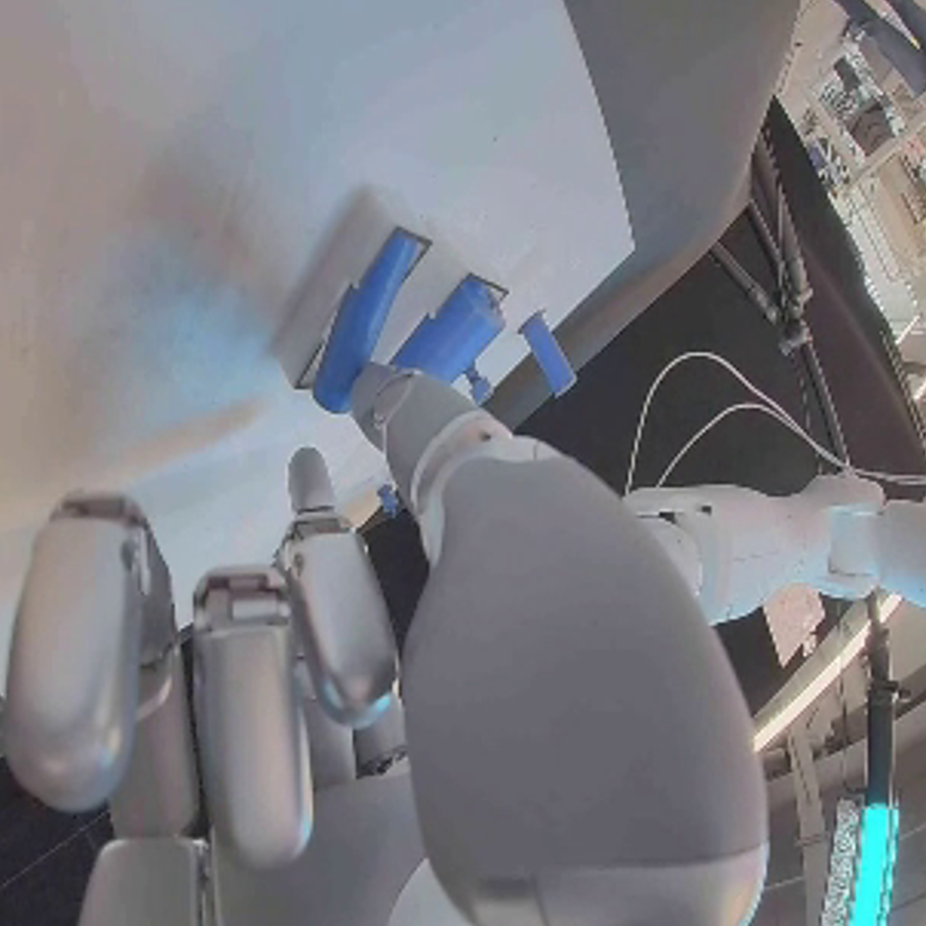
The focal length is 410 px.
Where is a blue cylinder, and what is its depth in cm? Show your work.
Location: (363, 323)
Opposite edges: (321, 403), (404, 232)
Apparent size = √((404 - 321)² + (403 - 232)²) = 190 px
Actual size ≈ 4.9 cm
Depth = focal length · actual size / apparent size = 410 · 4.9 / 190 = 10.6 cm
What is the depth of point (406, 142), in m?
0.086
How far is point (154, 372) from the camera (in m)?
0.094
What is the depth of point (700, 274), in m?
0.548
